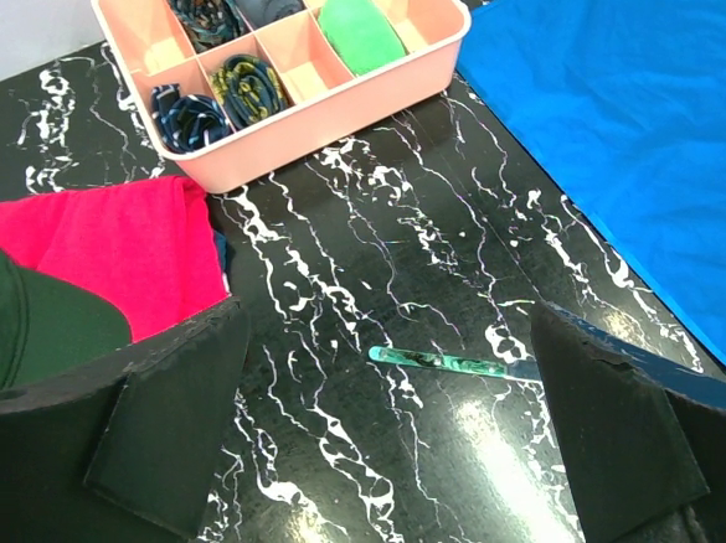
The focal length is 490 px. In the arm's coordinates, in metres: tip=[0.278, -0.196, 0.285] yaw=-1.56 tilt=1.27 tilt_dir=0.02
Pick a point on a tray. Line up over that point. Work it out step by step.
Tray: at (335, 103)
Where the gripper would land: (395, 404)
Error right in the image ≈ -0.057 m
Error up in the image ≈ 0.250 m
Image right, in the arm's axes = (cos(yaw), sin(yaw)) = (cos(-1.56), sin(-1.56)) = (0.011, -1.000)
Image up, in the arm's axes = (-sin(yaw), cos(yaw)) = (1.000, 0.011)
Move = error right × image right + error up × image up = -0.057 × (0.011, -1.000) + 0.250 × (1.000, 0.011) = (0.249, 0.060) m
Target = tip + move = (0.278, -0.196) + (0.249, 0.060) = (0.527, -0.136) m
Distance to move = √(0.249² + 0.060²) = 0.256 m
Lined up already (within 0.02 m)? 0.256 ≥ 0.02, so no
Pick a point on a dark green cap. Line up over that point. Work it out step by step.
Dark green cap: at (58, 326)
Where the gripper would land: (395, 404)
Error right in the image ≈ -0.265 m
Error up in the image ≈ 0.049 m
Image right, in the arm's axes = (cos(yaw), sin(yaw)) = (cos(-1.56), sin(-1.56)) = (0.011, -1.000)
Image up, in the arm's axes = (-sin(yaw), cos(yaw)) = (1.000, 0.011)
Move = error right × image right + error up × image up = -0.265 × (0.011, -1.000) + 0.049 × (1.000, 0.011) = (0.046, 0.266) m
Target = tip + move = (0.278, -0.196) + (0.046, 0.266) = (0.324, 0.070) m
Distance to move = √(0.046² + 0.266²) = 0.270 m
Lined up already (within 0.02 m)? 0.270 ≥ 0.02, so no
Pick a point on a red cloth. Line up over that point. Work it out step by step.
Red cloth: at (133, 242)
Where the gripper would land: (395, 404)
Error right in the image ≈ -0.230 m
Error up in the image ≈ 0.127 m
Image right, in the arm's axes = (cos(yaw), sin(yaw)) = (cos(-1.56), sin(-1.56)) = (0.011, -1.000)
Image up, in the arm's axes = (-sin(yaw), cos(yaw)) = (1.000, 0.011)
Move = error right × image right + error up × image up = -0.230 × (0.011, -1.000) + 0.127 × (1.000, 0.011) = (0.124, 0.231) m
Target = tip + move = (0.278, -0.196) + (0.124, 0.231) = (0.402, 0.035) m
Distance to move = √(0.124² + 0.231²) = 0.262 m
Lined up already (within 0.02 m)? 0.262 ≥ 0.02, so no
